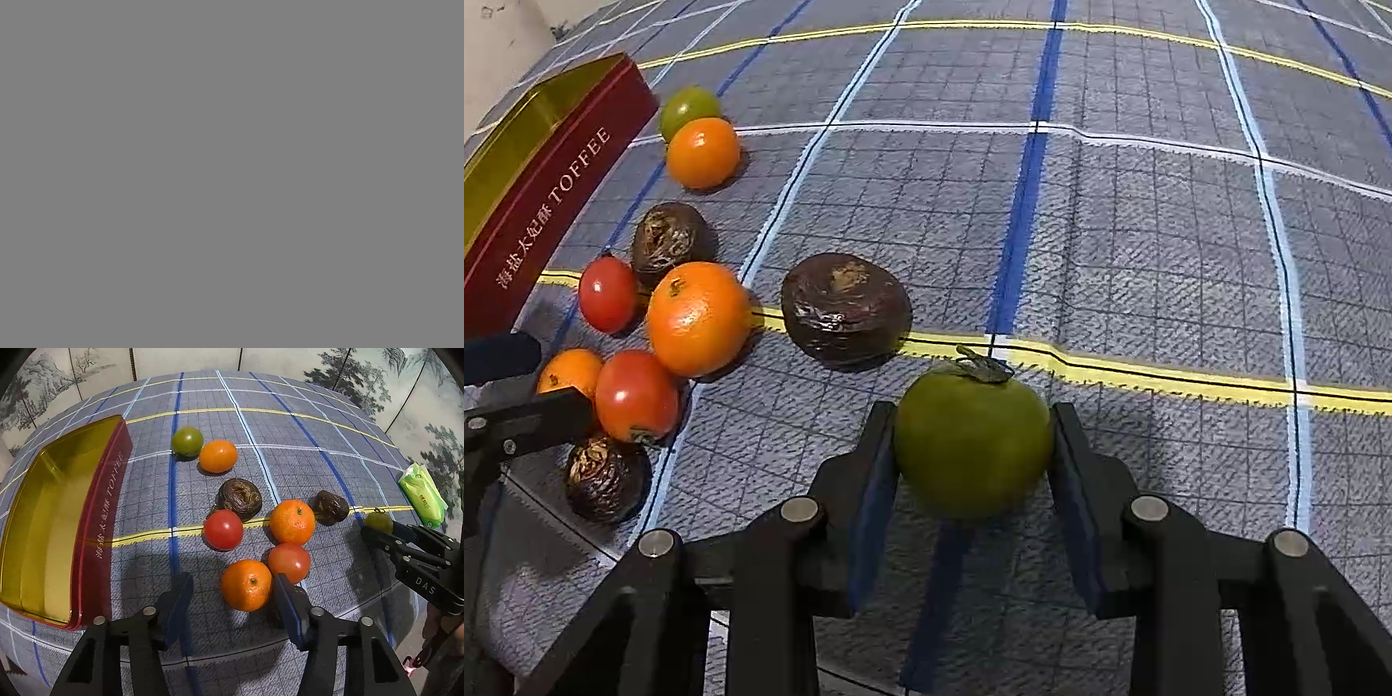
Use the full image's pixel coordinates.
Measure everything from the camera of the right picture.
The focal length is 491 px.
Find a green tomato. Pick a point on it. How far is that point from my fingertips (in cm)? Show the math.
Where the fingertips would meet: pixel (975, 427), depth ~ 12.9 cm
Green tomato: pixel (971, 444), depth ~ 9.8 cm
Forward = object depth - fingertip depth = 9.8 - 12.9 = -3.1 cm
Right of the fingertips ~ -0.1 cm
Down from the fingertips ~ -0.5 cm
Distance = sqrt(forward**2 + right**2 + down**2) = sqrt((-3.1)**2 + (-0.1)**2 + (-0.5)**2) = 3.1 cm
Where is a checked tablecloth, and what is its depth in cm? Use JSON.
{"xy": [1133, 199], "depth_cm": 18.1}
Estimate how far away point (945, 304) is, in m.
0.165
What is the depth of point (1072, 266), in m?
0.167
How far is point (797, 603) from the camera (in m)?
0.056
